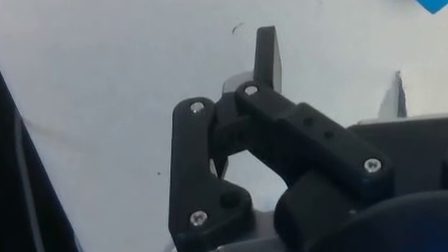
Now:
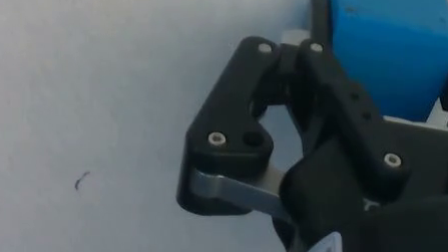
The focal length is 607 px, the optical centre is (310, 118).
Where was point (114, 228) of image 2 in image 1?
[246, 62]
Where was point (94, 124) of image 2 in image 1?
out of view
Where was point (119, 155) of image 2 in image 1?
[264, 14]
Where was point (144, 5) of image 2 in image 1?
out of view
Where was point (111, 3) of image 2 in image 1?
out of view
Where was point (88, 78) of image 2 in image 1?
out of view
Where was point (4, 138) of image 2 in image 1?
out of view
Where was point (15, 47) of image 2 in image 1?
out of view
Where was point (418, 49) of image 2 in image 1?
out of view
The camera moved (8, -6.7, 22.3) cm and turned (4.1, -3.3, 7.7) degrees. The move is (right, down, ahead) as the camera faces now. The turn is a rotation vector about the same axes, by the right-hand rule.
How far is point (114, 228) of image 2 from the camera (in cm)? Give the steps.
In image 1: (246, 62)
Lens distortion: small
Corrected for the turn = (246, 62) rotated by (-4.1, 3.3, -7.7) degrees = (277, 112)
Parallax in x = 277 - 114 = 163 px
Pixels from centre = 277 - 310 = -33 px
Depth = (focal length * move right - pixels from centre * move ahead) / parallax = (607 * 8 - (-33) * 22.3) / 163 = (4856 - (-735.9)) / 163 = 5591.9 / 163 = 34.3 cm
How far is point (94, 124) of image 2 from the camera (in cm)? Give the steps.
In image 1: out of view, so can't triangulate
Depth by eye ≈ 30.4 cm
